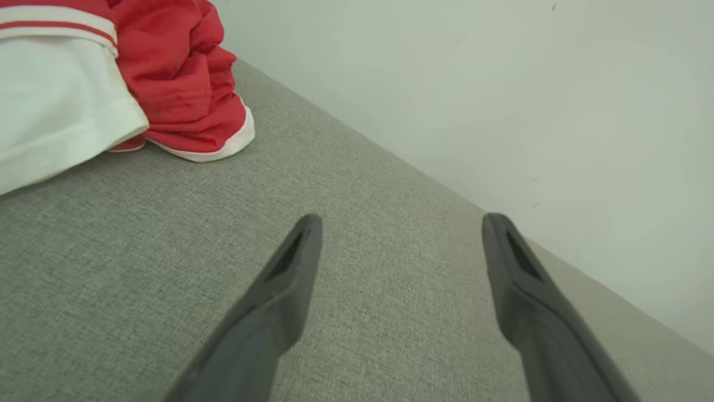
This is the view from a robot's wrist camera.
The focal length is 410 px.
I need to know if point <143, 155> is closer than 4 inches to the camera. no
what is distance of point <257, 380> to the camera 2.9 inches
Is point <578, 170> nearer the camera than point <173, 39>, or is it the reverse? point <173, 39>
Taking depth into account, what's the distance between point <381, 340> and point <257, 380>? 6.3 inches
Depth of point <381, 340> from the viewer? 8.8 inches
